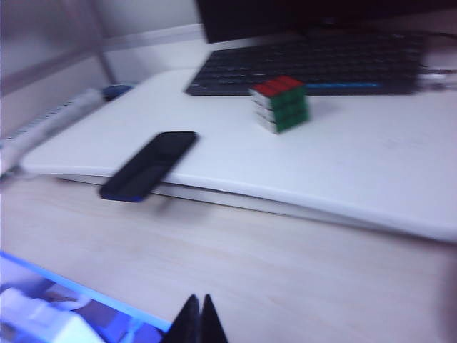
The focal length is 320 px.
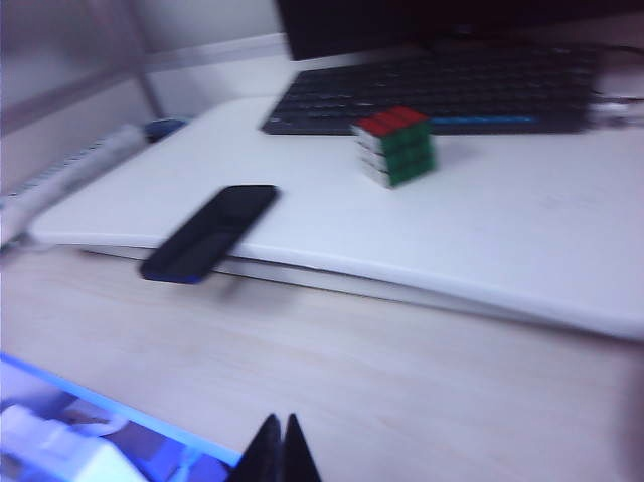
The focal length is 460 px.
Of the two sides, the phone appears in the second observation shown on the left.
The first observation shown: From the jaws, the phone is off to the left as seen in the photo.
